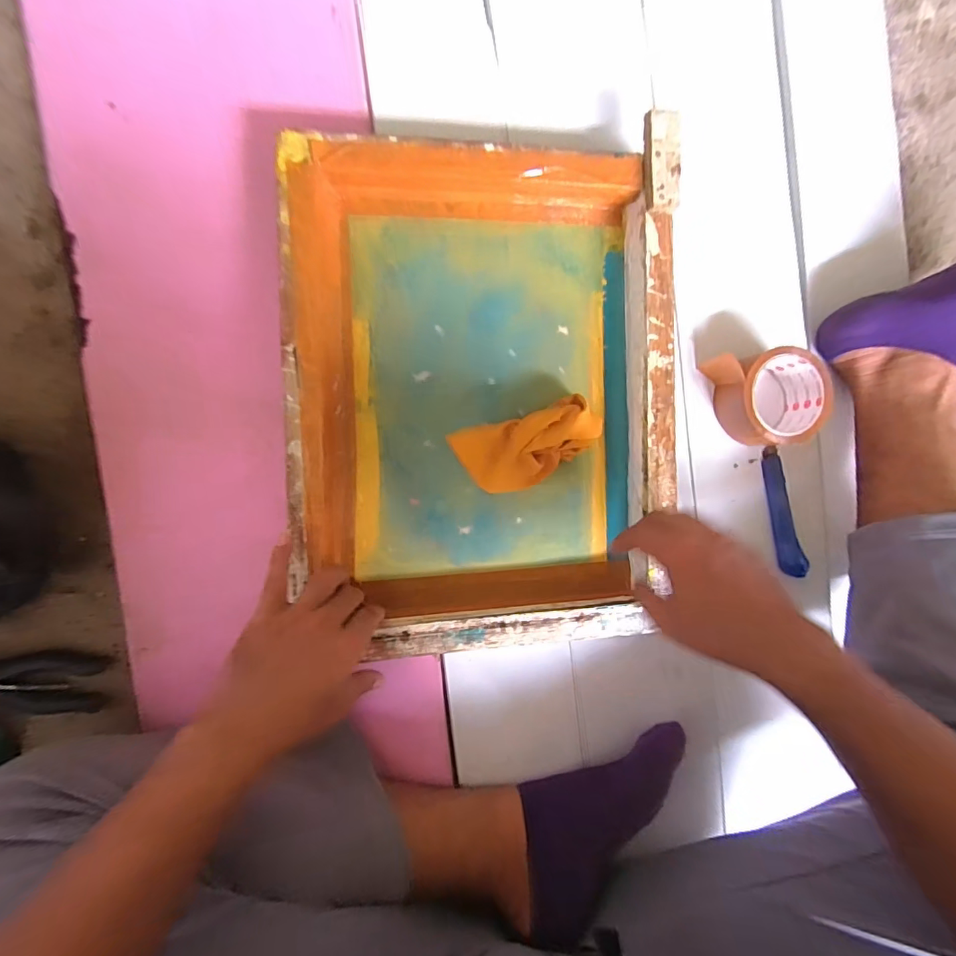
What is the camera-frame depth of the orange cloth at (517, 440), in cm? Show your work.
Edges: (460, 463), (602, 420)
Real size parallel to the image plane: about 14.9 cm
Size in pixels = sqrt((602 - 460)^2 + (463 - 420)^2) = 148 px
Focal length: about 470 px
Distance from the camera = focal length * real size / size in pixels = 470 * 14.9 / 148 = 47.3 cm
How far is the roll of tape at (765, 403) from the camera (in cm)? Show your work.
Edges: (703, 376), (831, 376)
Real size parallel to the image plane: about 13.4 cm
Size in pixels = 831 - 703 = 128 px
Distance from the camera = focal length * real size / size in pixels = 470 * 13.4 / 128 = 49.2 cm
